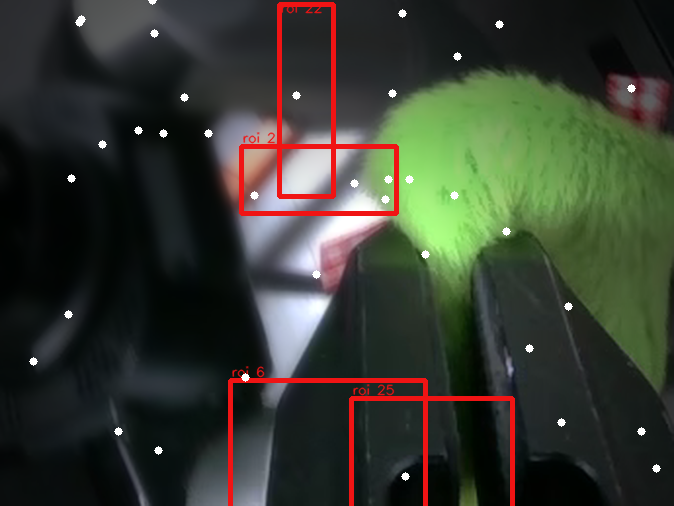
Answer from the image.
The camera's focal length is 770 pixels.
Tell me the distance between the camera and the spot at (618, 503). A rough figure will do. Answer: 6 cm
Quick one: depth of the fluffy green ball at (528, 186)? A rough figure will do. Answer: 9 cm
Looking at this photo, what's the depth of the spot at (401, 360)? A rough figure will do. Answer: 7 cm
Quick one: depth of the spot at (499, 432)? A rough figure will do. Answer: 7 cm
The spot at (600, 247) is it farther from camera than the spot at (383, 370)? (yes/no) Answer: Yes
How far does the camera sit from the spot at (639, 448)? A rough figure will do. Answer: 6 cm
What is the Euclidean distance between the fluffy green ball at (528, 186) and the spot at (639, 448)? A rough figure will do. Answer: 3 cm
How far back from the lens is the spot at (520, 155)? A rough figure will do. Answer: 9 cm
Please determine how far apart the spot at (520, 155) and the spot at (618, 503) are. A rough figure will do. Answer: 4 cm
